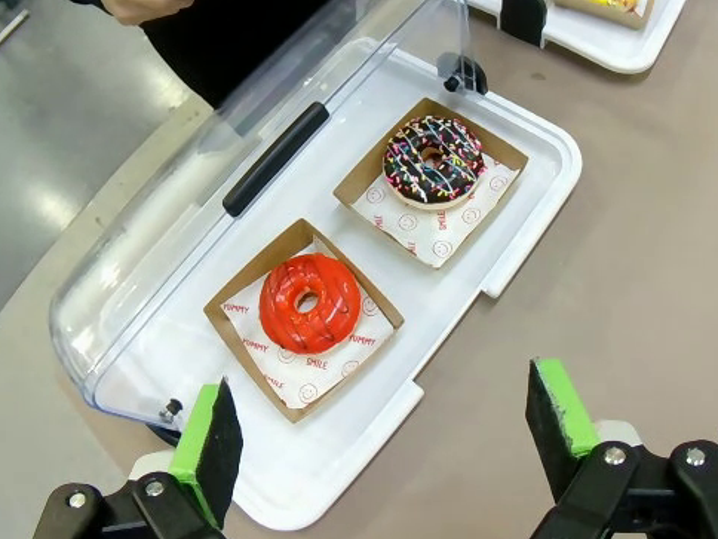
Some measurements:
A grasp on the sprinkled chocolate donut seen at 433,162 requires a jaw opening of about 4 inches.
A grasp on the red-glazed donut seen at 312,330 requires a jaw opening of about 4 inches.
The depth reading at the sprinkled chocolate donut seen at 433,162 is 20 inches.
